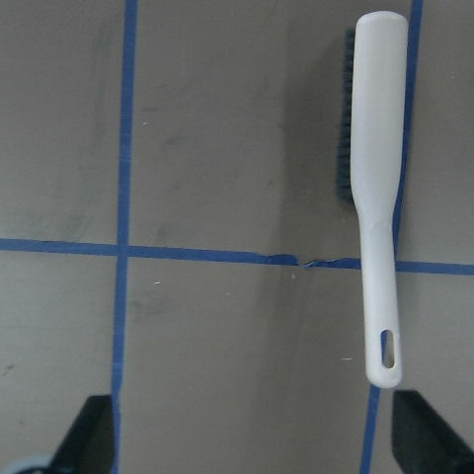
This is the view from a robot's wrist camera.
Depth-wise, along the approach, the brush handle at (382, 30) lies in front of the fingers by 189mm.
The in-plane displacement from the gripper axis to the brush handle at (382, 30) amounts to 108mm right and 193mm up.
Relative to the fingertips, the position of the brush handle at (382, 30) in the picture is higher.
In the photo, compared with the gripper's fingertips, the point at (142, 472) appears lower.
